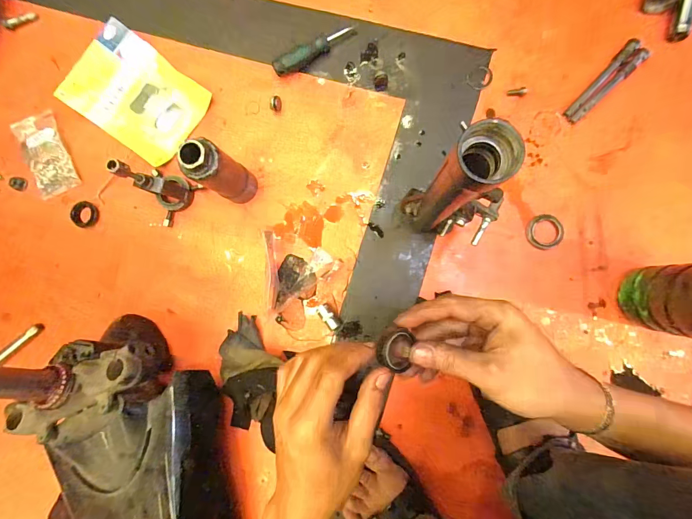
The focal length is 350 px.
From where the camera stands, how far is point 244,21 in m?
0.60

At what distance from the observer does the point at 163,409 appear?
0.45 m

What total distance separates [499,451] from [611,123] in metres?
0.49

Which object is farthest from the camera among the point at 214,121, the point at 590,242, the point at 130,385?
the point at 214,121

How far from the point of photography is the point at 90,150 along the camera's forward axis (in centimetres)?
56.3

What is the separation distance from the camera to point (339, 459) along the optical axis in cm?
25.3

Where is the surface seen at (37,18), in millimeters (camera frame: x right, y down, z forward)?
(-530, -415, 606)

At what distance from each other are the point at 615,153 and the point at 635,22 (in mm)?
184

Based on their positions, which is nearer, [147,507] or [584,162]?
[147,507]

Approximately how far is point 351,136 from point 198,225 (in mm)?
277

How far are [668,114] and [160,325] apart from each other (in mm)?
827

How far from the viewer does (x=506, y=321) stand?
268mm

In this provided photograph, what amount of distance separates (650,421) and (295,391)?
0.817ft

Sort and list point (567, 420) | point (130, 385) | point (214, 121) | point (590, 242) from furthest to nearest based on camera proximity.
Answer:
point (214, 121) → point (590, 242) → point (130, 385) → point (567, 420)

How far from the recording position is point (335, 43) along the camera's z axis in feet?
1.78

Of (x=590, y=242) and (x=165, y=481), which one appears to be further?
(x=590, y=242)

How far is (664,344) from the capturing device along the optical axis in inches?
19.45

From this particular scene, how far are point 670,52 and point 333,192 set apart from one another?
0.52 m

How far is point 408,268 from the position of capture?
20.59 inches

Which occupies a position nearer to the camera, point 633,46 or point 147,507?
point 147,507

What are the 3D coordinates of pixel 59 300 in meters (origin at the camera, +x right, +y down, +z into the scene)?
(-0.465, 0.066, 0.572)

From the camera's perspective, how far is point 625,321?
1.616 feet

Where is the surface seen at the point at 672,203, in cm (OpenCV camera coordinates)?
(46.7, -8.0, 50.4)
